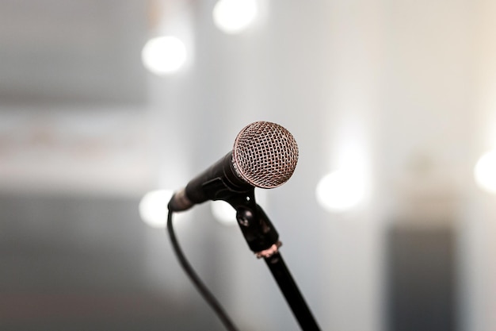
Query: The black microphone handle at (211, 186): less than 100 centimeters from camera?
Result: yes
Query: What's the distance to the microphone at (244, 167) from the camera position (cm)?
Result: 53.9
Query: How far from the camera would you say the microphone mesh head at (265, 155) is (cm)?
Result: 53.9
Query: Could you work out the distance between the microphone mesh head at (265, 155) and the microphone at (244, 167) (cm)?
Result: 1.8
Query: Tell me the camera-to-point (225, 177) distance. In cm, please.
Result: 56.4
